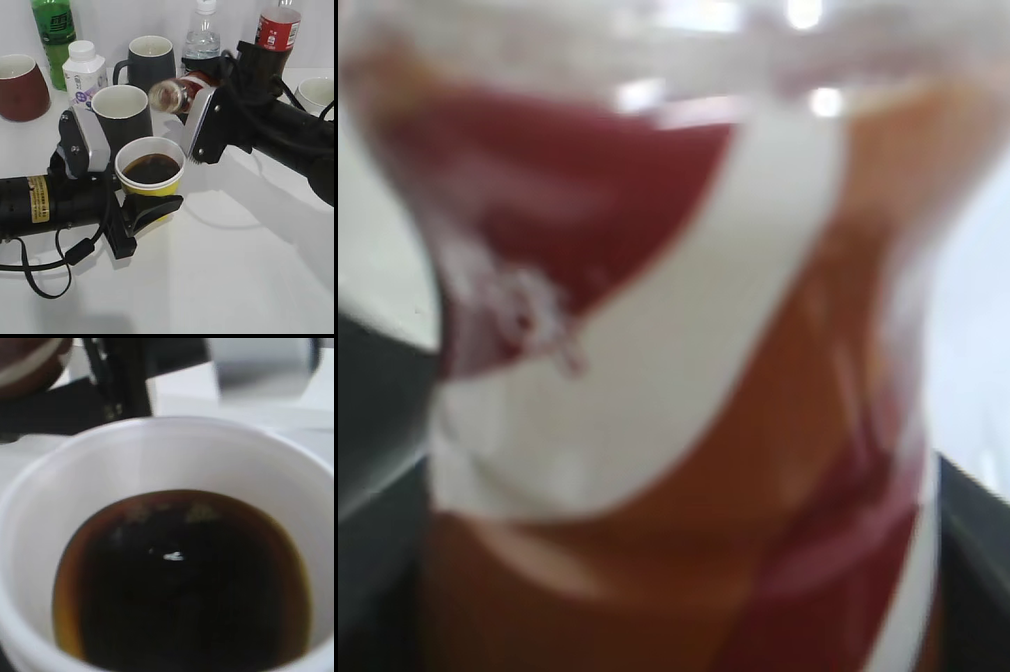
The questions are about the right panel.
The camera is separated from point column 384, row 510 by 8.3 cm.
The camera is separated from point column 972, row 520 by 7.9 cm.
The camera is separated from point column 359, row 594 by 6.8 cm.
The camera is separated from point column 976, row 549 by 7.4 cm.
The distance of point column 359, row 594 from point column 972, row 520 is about 6.5 cm.
